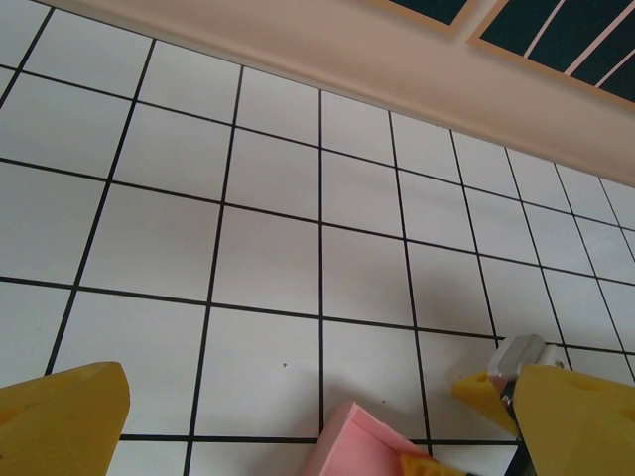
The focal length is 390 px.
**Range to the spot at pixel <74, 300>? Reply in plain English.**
290 mm from the camera.

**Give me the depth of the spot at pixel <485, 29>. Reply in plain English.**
About 465 mm.

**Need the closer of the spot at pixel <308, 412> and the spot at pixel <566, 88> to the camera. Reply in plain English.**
the spot at pixel <308, 412>

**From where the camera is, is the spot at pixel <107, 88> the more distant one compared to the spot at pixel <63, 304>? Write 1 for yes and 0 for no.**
1

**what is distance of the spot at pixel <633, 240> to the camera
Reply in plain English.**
I'd estimate 601 mm.

